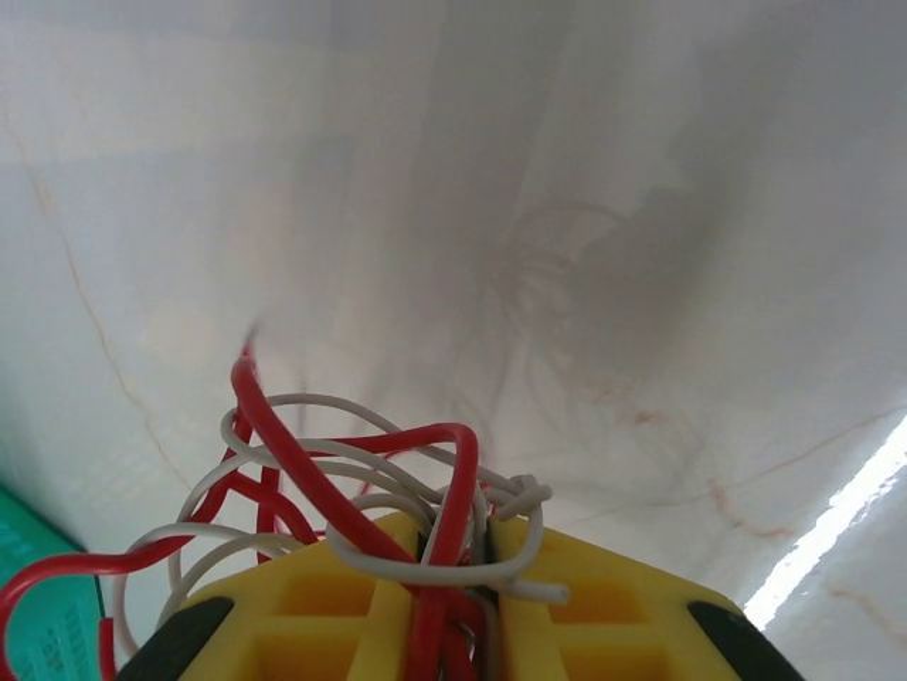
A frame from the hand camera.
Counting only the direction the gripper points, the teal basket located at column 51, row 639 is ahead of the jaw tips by 4.3 inches.
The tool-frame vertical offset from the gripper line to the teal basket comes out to 7.4 inches down.
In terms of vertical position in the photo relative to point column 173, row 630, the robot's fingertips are further up.
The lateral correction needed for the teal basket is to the left.
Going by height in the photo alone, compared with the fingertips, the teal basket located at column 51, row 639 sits lower.
